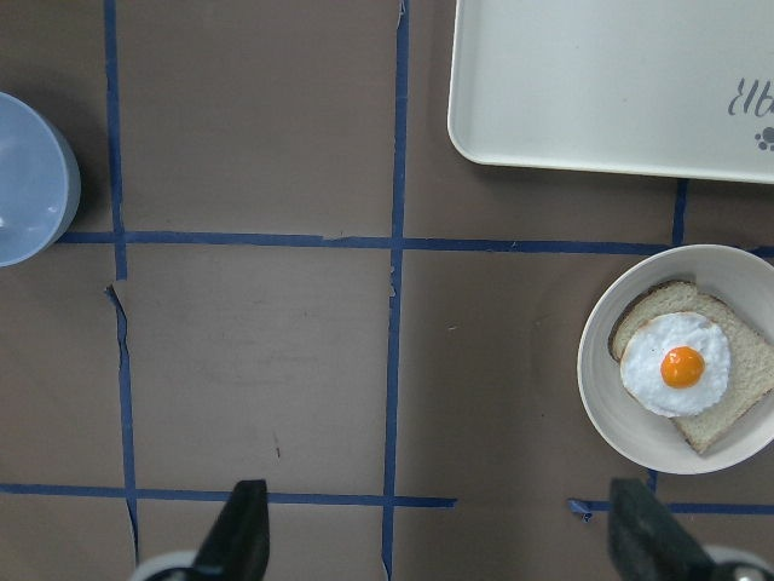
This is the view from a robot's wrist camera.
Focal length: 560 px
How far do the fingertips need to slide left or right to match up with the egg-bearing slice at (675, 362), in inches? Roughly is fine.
Right: 9 in.

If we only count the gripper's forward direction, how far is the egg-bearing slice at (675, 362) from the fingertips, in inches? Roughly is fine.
Approximately 12 in.

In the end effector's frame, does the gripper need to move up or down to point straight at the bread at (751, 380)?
Down.

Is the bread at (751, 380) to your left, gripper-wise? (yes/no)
No.

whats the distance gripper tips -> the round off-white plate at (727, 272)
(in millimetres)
Approximately 420 mm.

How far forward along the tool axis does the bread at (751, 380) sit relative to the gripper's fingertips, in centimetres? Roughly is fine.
Approximately 31 cm.

